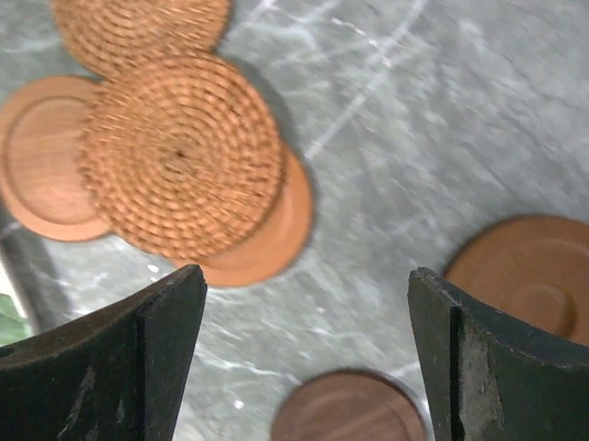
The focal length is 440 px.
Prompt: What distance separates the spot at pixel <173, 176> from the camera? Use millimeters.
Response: 230

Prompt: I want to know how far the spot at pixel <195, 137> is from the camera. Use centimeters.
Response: 22.6

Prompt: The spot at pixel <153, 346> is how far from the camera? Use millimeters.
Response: 108

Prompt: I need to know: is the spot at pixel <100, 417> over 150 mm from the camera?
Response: No

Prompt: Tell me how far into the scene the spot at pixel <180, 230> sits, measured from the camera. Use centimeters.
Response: 23.2

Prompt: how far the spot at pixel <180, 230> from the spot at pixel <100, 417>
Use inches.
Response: 6.0

